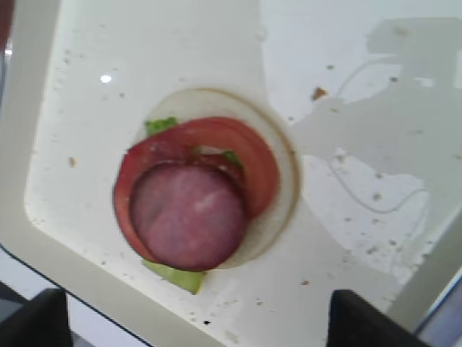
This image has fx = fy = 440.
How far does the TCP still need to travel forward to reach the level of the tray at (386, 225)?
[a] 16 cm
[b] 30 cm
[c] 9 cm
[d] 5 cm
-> c
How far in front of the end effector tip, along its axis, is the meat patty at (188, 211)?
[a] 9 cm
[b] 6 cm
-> a
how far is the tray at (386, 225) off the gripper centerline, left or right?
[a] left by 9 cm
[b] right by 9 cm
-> b
